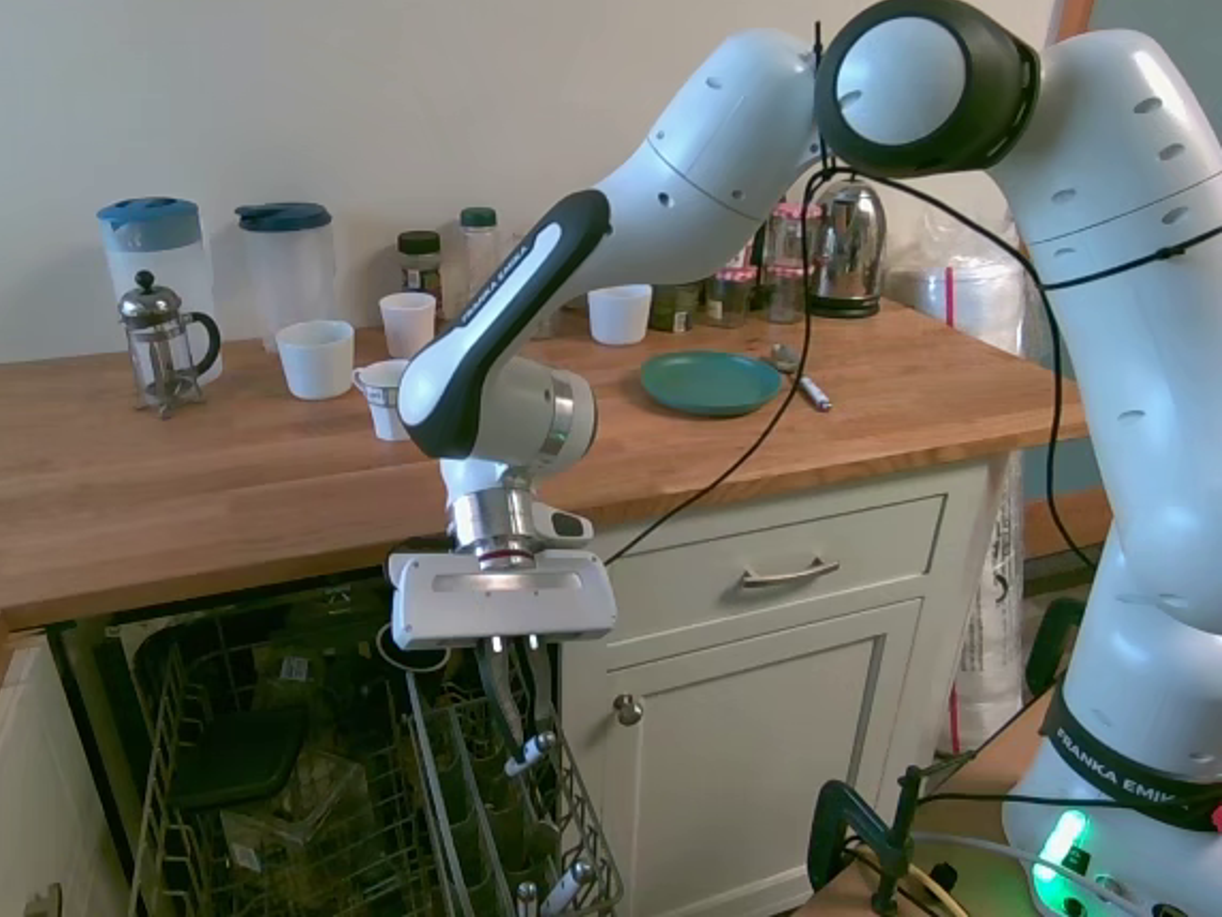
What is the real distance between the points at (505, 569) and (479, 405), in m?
0.167
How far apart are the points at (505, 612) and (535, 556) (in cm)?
6.8
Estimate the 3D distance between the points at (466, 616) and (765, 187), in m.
0.415
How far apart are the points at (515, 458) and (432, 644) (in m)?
0.171
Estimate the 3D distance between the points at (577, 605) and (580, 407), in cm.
17.7
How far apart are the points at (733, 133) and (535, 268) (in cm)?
16.9
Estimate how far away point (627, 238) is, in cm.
61.8
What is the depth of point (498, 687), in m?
0.710
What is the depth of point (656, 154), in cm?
61.7
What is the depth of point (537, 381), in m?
0.718
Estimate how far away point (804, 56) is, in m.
0.578
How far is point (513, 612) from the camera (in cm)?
73.1
